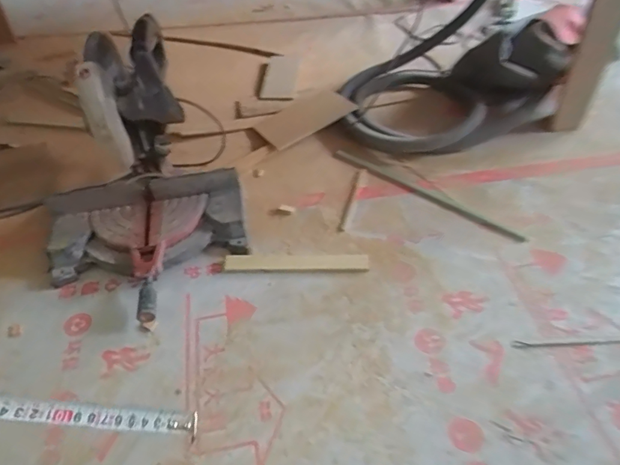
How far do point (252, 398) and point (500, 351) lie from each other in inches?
18.63

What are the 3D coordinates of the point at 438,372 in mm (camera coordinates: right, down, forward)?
(236, 257, 826)

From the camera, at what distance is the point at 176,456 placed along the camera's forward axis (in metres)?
0.735

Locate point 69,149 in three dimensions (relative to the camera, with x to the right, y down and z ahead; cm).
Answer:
(-68.0, -23.5, 126.6)

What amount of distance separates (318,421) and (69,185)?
0.845 meters

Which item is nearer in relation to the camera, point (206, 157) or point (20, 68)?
point (206, 157)

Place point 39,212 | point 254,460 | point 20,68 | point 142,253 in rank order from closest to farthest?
point 254,460 → point 142,253 → point 39,212 → point 20,68

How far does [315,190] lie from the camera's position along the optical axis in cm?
115.9

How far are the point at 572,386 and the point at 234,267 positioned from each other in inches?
27.33

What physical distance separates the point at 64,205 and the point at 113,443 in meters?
0.568

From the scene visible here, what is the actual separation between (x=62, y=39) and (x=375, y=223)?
56.55 inches

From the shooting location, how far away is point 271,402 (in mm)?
800

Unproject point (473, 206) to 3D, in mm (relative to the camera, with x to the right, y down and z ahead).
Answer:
(404, -65, 1111)

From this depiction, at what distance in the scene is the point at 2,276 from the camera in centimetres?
101.5

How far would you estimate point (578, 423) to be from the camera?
2.474ft

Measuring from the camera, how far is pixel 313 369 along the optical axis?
83.1 cm

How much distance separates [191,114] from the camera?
4.254 feet

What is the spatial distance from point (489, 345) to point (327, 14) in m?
1.572

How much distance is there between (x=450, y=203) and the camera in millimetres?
1119

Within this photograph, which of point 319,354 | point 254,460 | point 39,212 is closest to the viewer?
point 254,460

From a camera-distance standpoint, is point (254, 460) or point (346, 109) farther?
point (346, 109)

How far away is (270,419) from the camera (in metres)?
0.779

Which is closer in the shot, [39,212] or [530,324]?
[530,324]
